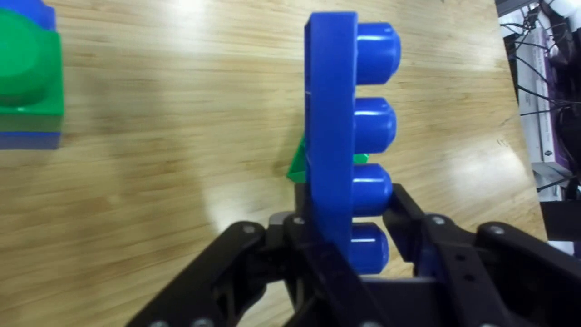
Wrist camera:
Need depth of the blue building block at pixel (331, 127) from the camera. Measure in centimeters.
13.7
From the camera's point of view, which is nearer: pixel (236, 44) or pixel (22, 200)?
pixel (22, 200)
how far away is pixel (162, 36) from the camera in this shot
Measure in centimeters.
22.3
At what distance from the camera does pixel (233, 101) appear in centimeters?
24.9
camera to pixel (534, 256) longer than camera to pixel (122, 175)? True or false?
False.
